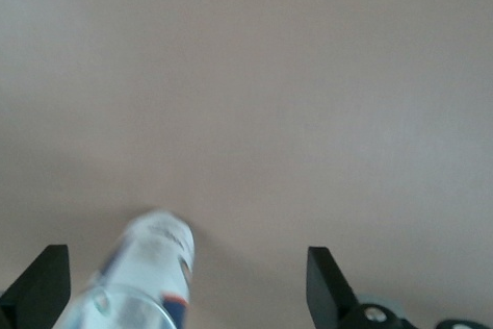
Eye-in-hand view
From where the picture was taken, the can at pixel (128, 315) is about 0.24 metres away.
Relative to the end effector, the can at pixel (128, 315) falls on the left.
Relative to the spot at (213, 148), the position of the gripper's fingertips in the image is lower.
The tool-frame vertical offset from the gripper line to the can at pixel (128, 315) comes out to 0.06 metres down.
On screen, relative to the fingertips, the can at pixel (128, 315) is lower.
